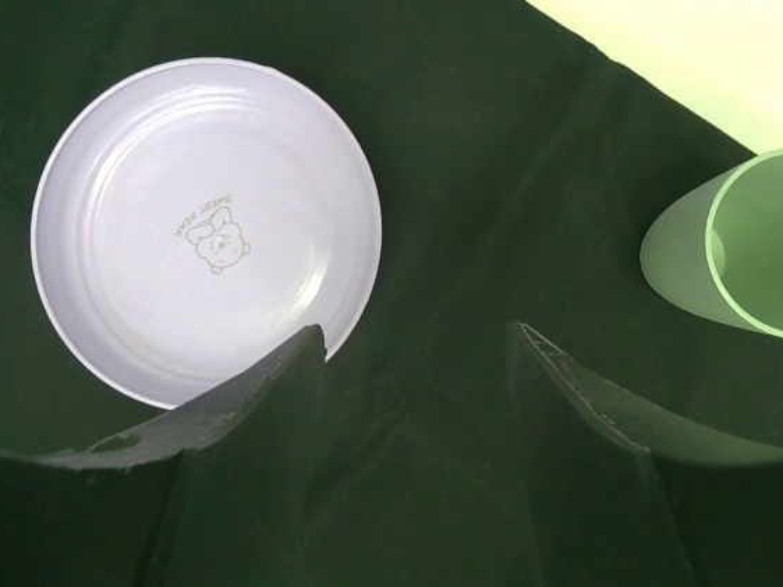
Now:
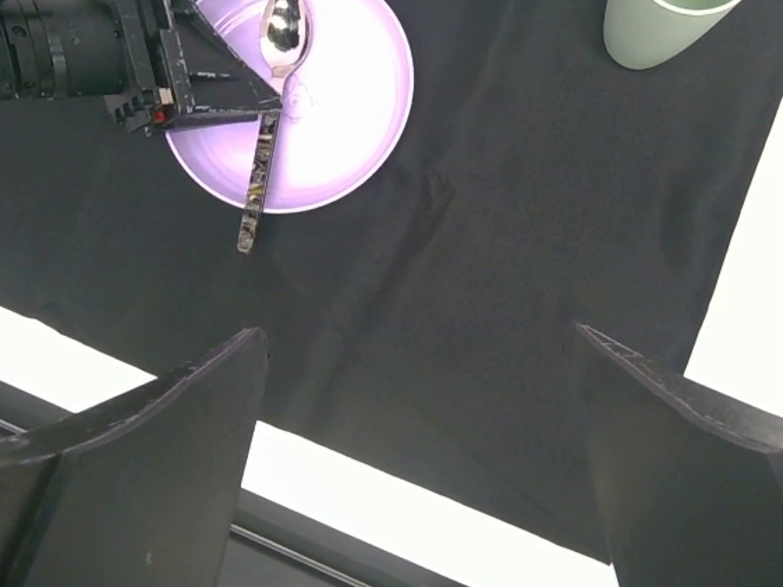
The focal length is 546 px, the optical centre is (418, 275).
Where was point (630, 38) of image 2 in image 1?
[674, 284]
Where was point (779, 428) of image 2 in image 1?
on the gripper
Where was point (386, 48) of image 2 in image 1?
[351, 206]
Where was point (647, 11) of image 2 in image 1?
[709, 292]
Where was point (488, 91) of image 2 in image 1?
[474, 287]
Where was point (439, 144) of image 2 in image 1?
[397, 344]
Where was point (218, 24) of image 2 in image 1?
[132, 124]
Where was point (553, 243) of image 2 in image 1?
[518, 506]
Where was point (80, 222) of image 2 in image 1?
out of view
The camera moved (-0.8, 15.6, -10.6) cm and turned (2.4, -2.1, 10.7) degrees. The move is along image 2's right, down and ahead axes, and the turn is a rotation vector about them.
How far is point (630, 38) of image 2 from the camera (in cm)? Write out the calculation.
Match in image 1: (674, 284)
Lens distortion: small
Without the rotation = (674, 284) rotated by (-2.4, 2.1, -10.7) degrees = (698, 257)
Disparity in y = 257 - 38 = 219 px
Pixels from centre = 257 - 275 = -18 px
Depth = (focal length * move down - pixels from centre * move ahead) / disparity = (546 * 15.6 - (-18) * (-10.6)) / 219 = (8517.6 - 190.8) / 219 = 8326.8 / 219 = 38.0 cm
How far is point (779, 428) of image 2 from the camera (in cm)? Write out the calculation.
Match in image 1: it moves with the camera, so can't triangulate
Depth by eye ≈ 7.7 cm
